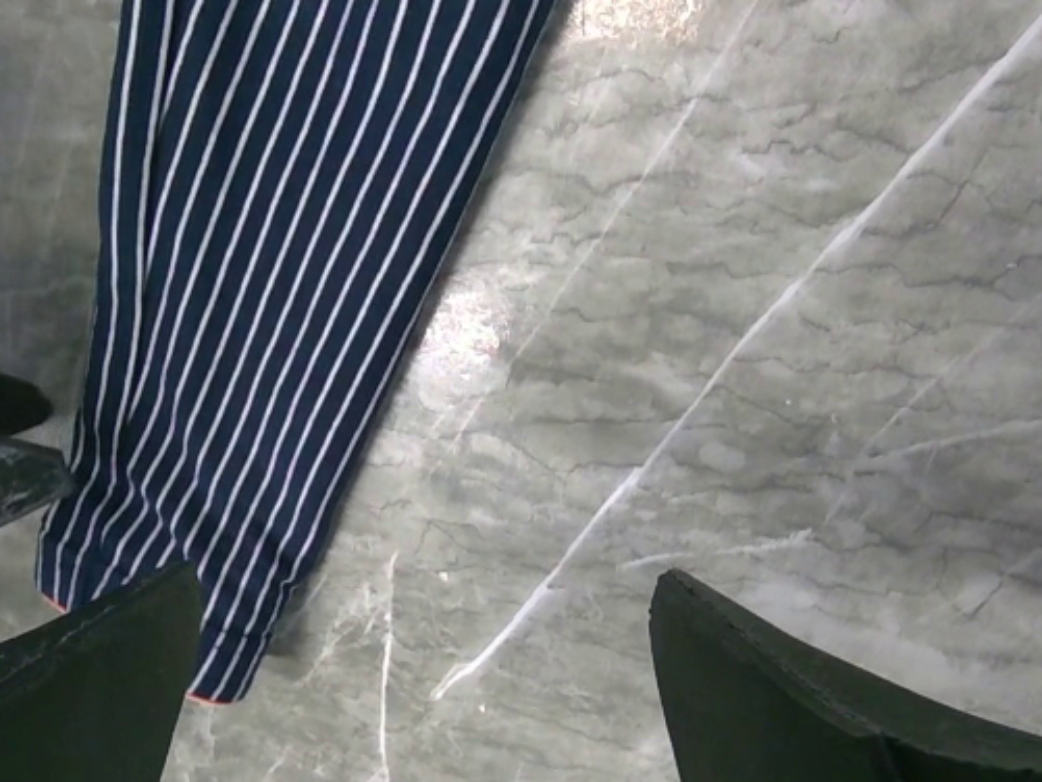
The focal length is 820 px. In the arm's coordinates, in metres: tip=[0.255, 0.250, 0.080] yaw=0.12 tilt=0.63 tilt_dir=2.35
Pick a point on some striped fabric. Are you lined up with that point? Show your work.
Striped fabric: pixel (300, 136)
Spot straight below the gripper: (538, 463)
Error right in the image ~ -0.059 m
Error up in the image ~ 0.077 m
Image right, in the arm's axes = (cos(yaw), sin(yaw)) = (cos(0.12), sin(0.12)) = (0.993, 0.120)
Image up, in the arm's axes = (-sin(yaw), cos(yaw)) = (-0.120, 0.993)
Move = error right * image right + error up * image up = -0.059 * (0.993, 0.120) + 0.077 * (-0.120, 0.993) = (-0.068, 0.069) m
New position = tip + move = (0.255, 0.250) + (-0.068, 0.069) = (0.187, 0.319) m
Distance to move = sqrt((-0.068)**2 + 0.069**2) = 0.097 m
Lined up (within 0.02 m)? 0.097 >= 0.02, so no
